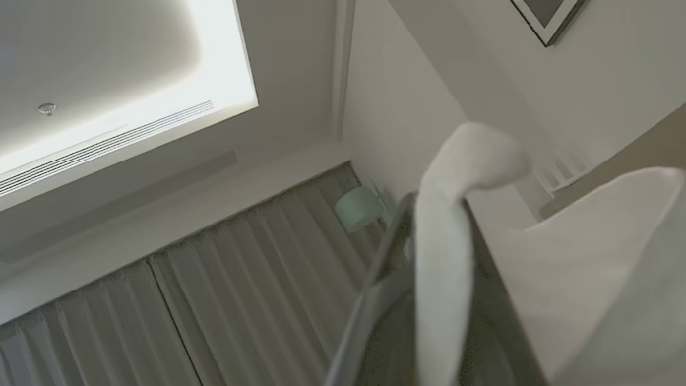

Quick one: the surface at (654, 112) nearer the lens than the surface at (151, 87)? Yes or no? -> yes
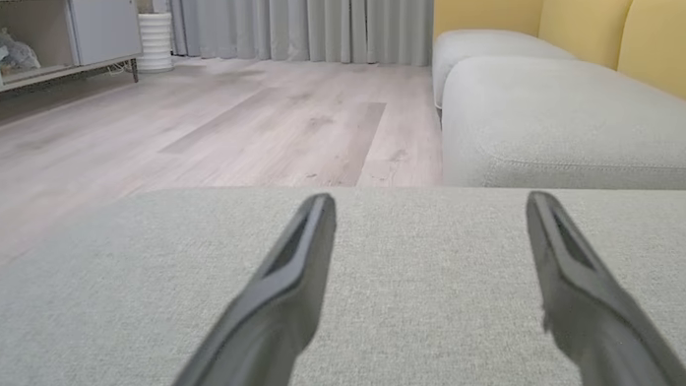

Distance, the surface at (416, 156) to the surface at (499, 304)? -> 1.42 meters
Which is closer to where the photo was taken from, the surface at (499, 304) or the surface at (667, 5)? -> the surface at (499, 304)
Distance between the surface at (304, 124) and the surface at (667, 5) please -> 1.41 meters
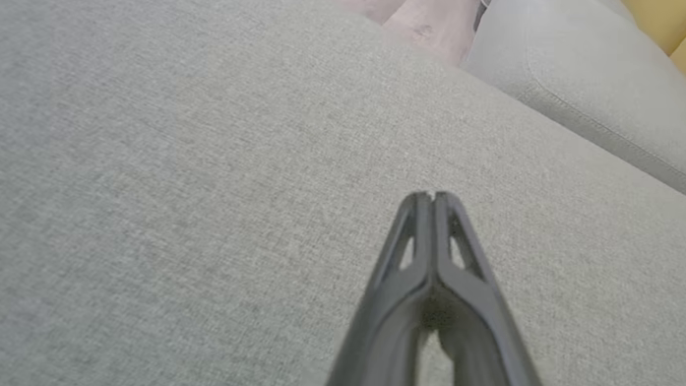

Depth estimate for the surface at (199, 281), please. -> 0.18 meters
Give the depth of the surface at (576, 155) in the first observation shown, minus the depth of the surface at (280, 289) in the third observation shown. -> 1.54 meters
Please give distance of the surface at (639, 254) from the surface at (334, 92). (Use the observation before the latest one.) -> 2.47 meters
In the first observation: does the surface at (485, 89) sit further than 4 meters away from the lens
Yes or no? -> no
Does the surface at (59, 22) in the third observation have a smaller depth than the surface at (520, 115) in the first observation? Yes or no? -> yes
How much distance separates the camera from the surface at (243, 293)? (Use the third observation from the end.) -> 3.43 meters
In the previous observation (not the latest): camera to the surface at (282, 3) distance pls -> 3.64 meters
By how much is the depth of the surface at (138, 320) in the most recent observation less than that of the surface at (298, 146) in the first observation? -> 3.56 meters
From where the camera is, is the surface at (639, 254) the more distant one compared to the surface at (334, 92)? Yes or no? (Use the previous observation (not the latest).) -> no
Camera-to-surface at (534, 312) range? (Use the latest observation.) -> 0.22 meters
